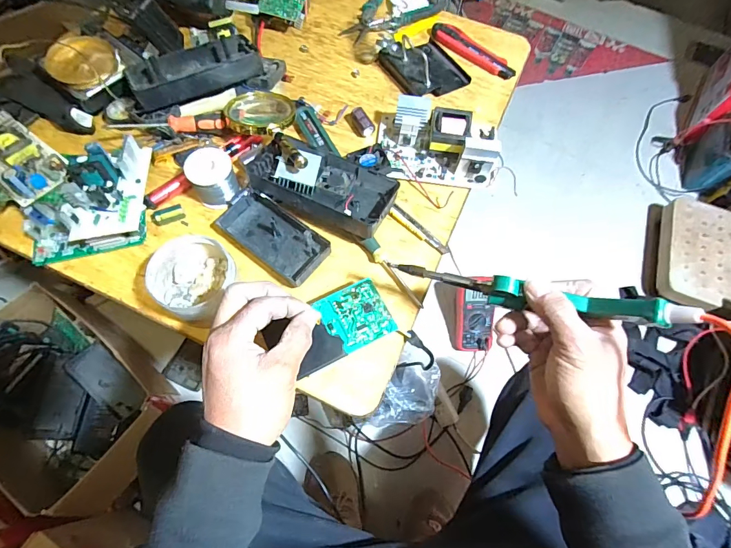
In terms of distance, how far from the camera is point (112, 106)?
53.2 cm

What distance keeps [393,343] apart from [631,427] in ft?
2.787

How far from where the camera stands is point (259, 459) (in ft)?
0.929

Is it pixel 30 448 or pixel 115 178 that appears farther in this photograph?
pixel 30 448

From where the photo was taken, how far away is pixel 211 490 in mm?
265

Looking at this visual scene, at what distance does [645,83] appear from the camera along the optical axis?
133.8cm

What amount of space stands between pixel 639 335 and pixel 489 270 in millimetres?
421

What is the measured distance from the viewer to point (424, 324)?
1009 mm

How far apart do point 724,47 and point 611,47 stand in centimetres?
33.5

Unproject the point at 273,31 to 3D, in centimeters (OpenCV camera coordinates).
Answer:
(-14.6, -38.4, 62.3)

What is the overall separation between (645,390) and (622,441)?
32.26 inches

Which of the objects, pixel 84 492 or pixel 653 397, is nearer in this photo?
pixel 84 492

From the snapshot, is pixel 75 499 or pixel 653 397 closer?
pixel 75 499

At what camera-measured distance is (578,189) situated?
122.2cm

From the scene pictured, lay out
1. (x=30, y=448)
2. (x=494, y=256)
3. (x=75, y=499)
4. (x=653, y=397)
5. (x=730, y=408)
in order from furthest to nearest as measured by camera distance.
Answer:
(x=494, y=256), (x=653, y=397), (x=730, y=408), (x=30, y=448), (x=75, y=499)

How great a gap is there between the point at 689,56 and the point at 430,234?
158.6cm

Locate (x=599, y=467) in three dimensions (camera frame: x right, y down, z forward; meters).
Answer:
(0.173, 0.143, 0.291)

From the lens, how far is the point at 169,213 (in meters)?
0.468

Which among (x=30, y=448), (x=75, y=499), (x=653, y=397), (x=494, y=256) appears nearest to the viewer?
(x=75, y=499)

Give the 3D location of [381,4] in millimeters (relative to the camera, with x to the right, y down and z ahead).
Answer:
(25, -436, 638)

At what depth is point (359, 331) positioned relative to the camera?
1.311 ft

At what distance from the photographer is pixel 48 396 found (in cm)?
77.3

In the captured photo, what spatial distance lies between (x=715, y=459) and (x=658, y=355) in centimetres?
23.9
